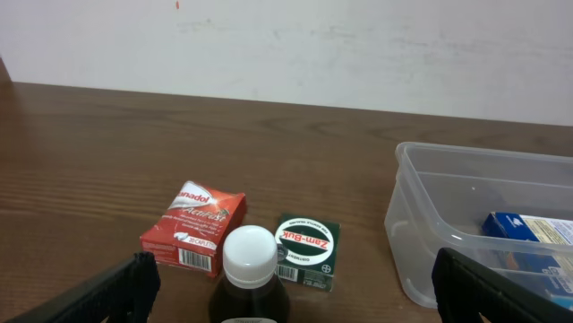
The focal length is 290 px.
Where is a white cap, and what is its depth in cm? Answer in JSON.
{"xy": [249, 248], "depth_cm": 15.9}
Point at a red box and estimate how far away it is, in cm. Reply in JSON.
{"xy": [183, 240], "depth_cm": 25.3}
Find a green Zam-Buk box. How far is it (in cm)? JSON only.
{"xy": [305, 236], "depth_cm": 27.9}
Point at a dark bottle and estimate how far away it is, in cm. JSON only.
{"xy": [249, 300], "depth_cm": 16.5}
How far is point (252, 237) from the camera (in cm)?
16.5
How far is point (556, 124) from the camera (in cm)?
62.6
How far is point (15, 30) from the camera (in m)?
0.541
